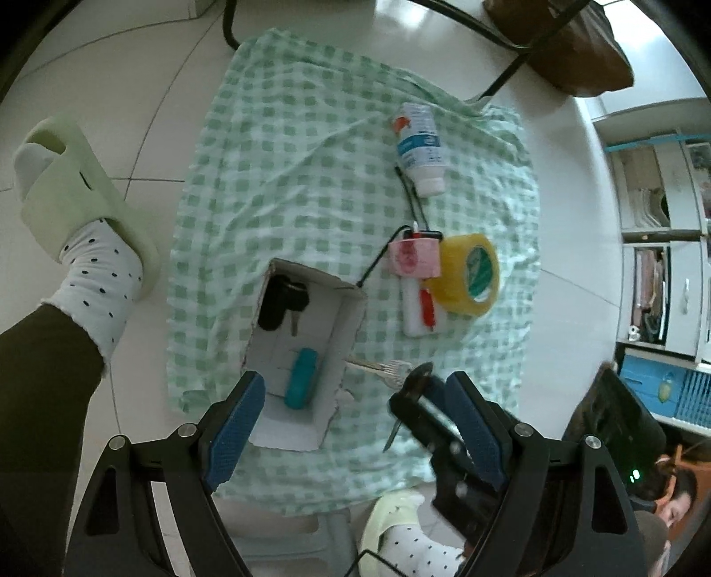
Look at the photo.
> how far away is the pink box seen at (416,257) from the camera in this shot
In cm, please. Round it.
30
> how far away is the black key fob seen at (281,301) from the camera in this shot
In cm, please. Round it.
31
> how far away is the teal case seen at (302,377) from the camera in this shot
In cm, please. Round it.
31
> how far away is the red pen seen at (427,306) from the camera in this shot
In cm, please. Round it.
36
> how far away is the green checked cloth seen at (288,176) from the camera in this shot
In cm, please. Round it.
31
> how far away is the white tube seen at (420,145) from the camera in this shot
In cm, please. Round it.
31
